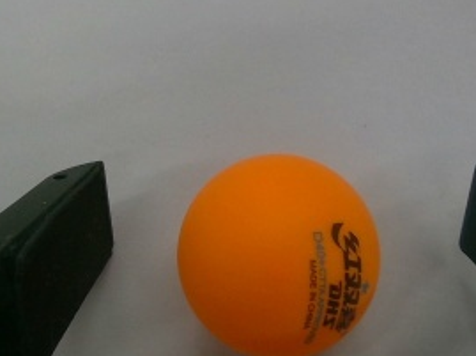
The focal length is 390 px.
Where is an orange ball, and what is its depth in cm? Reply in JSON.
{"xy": [278, 241], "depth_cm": 6.2}
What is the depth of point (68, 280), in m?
0.071
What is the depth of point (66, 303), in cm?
7.0
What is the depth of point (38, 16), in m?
0.134
